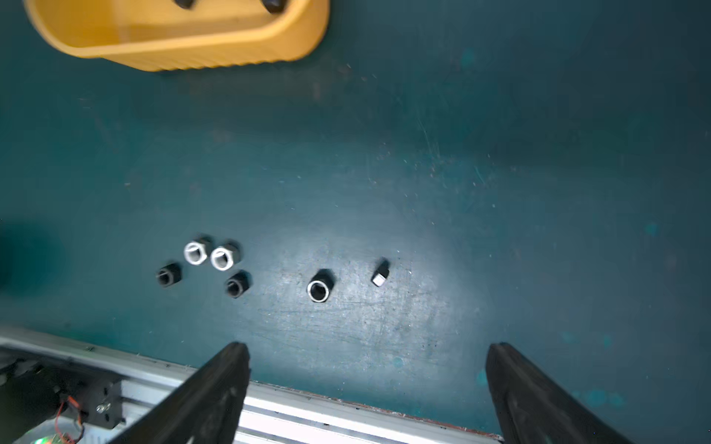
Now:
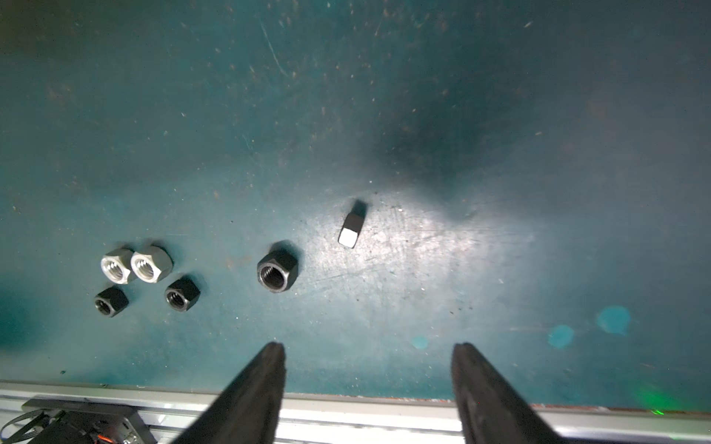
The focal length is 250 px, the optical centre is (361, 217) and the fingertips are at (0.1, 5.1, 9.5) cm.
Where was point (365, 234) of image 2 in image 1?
[385, 281]
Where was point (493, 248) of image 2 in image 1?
[456, 310]
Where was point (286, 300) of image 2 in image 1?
[315, 310]
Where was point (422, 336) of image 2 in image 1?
[400, 358]
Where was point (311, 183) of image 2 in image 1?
[362, 240]
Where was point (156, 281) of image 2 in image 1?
[224, 270]
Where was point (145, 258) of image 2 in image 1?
[227, 252]
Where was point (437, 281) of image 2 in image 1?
[419, 322]
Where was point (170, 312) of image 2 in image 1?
[217, 295]
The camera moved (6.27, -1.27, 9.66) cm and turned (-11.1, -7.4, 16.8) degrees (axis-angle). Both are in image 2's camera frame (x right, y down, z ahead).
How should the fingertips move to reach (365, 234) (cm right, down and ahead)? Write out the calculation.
In image 1: (385, 281)
Lens distortion: small
Corrected for the turn = (385, 281) rotated by (11.1, 7.4, -16.8) degrees = (427, 219)
Parallax in x = 427 - 365 = 62 px
Pixels from centre = 427 - 361 = 66 px
Depth = (focal length · move right - pixels from centre · move ahead) / parallax = (250 · 6.27 - 66 · 9.66) / 62 = (1567.5 - 637.56) / 62 = 929.94 / 62 = 15.0 cm
Right of the camera = (x - centre x) · depth / focal length = (365 - 361) · 15.0 / 250 = 0.2 cm
Down from the camera = (y - centre y) · depth / focal length = (234 - 217) · 15.0 / 250 = 1.0 cm
From the fingertips = (right, down, depth) - fingertips = (0.2, 1.0, 15.0) - (0.1, 5.1, 9.5) = (0.1, -4.1, 5.5) cm
Between the fingers? no
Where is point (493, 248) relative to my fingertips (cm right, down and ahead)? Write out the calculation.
In image 1: (456, 310)
Lens distortion: small, but non-square pixels can throw off triangulation
Depth by eye ≈ 14.1 cm
Right of the camera ≈ 7.4 cm
Down from the camera ≈ 1.6 cm
From the fingertips = (right, down, depth) - fingertips = (7.4, 1.6, 14.1) - (0.1, 5.1, 9.5) = (7.3, -3.5, 4.6) cm
Between the fingers? no
